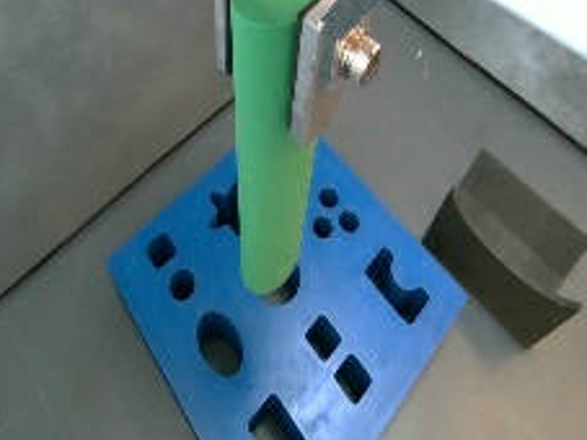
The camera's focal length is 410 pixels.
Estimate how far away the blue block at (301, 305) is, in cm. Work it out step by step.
Actual size ≈ 22.8 cm
Edges: (185, 411), (395, 220)
Size in the image = √((395 − 185)² + (411 − 220)²) = 284 px
Distance from the camera = focal length × actual size / size in the image = 410 × 22.8 / 284 = 32.9 cm
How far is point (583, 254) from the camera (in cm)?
39.8
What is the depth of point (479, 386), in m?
0.367
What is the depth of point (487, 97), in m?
0.534
